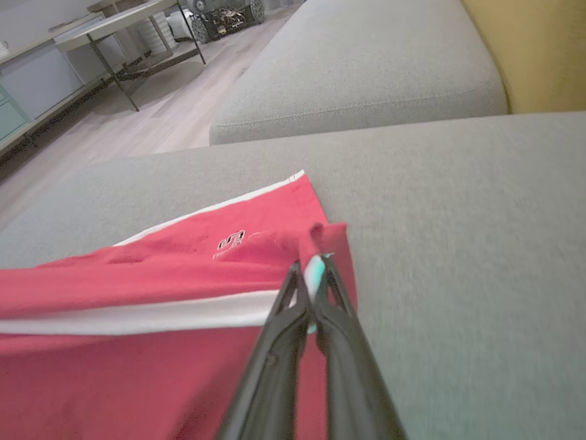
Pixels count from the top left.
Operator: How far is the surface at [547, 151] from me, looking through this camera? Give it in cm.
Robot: 25.8 centimetres
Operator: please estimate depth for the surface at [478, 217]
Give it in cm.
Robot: 21.9 centimetres
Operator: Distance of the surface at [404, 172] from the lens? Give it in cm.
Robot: 28.3 centimetres
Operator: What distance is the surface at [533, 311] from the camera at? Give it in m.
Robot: 0.162 metres
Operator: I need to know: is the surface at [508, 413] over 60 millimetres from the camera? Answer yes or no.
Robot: Yes
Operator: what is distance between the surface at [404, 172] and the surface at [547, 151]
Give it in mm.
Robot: 127 millimetres
